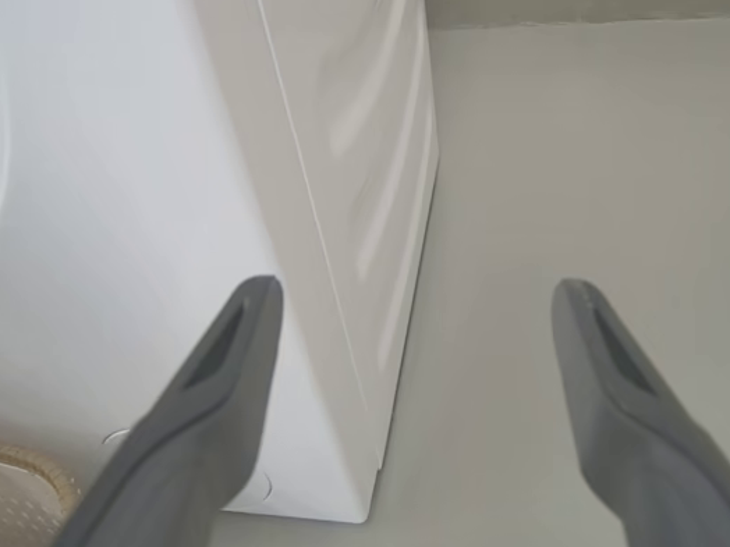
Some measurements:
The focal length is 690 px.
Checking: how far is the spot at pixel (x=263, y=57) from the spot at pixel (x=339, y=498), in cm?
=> 28.1 cm
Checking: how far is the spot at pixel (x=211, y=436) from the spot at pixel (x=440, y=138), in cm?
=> 71.3 cm
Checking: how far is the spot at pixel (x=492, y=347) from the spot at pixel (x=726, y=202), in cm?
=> 27.9 cm
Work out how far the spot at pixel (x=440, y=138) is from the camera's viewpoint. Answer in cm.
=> 76.4 cm
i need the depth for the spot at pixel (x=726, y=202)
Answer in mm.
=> 627 mm
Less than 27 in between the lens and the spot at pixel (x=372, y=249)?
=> yep
